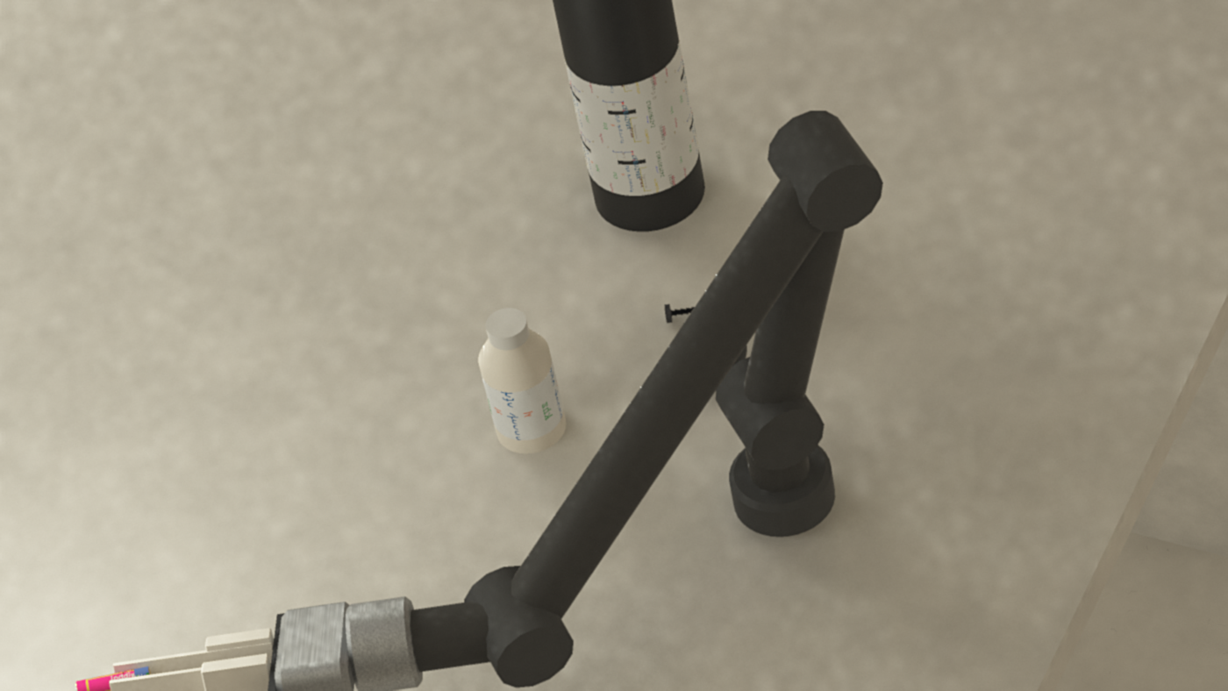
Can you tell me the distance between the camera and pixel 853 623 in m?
2.561

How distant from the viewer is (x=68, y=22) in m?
3.136

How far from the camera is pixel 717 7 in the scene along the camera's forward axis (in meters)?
3.027

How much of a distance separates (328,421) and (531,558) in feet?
1.170

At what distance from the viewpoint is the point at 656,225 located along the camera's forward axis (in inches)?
112.34

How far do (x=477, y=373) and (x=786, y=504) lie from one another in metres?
0.303

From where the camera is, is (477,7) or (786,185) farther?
(477,7)

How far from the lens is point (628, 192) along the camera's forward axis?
2829mm

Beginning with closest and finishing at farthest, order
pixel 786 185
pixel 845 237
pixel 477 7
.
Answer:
pixel 786 185, pixel 845 237, pixel 477 7

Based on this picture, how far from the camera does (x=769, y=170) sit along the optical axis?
2.885m

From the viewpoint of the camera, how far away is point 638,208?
2840 millimetres

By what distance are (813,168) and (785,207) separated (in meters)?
0.034

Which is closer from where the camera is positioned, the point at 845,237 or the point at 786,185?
the point at 786,185

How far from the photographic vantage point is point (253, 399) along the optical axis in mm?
2795

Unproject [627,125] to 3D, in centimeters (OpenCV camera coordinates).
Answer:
(1.0, -16.6, 277.6)

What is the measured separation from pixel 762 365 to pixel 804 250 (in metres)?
0.123

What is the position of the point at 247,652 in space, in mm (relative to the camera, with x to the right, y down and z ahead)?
(-249, 209, 2491)
